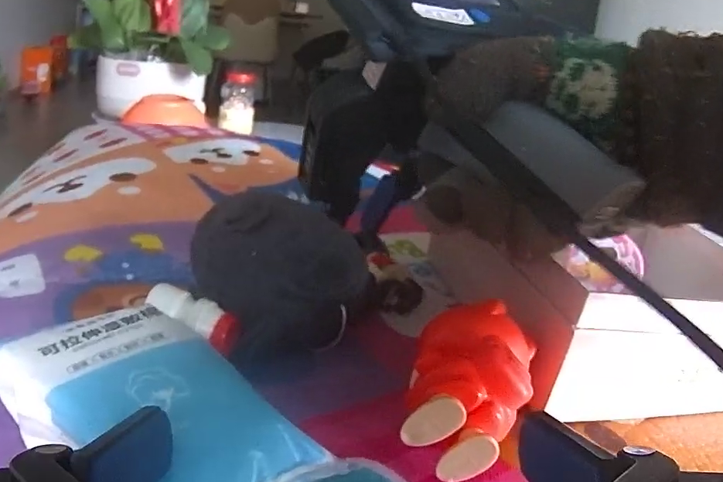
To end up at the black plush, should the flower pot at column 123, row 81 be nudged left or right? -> Right
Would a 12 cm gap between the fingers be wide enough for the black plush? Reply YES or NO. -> YES
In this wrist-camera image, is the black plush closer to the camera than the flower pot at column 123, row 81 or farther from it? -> Closer
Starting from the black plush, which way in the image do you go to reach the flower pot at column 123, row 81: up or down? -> Up
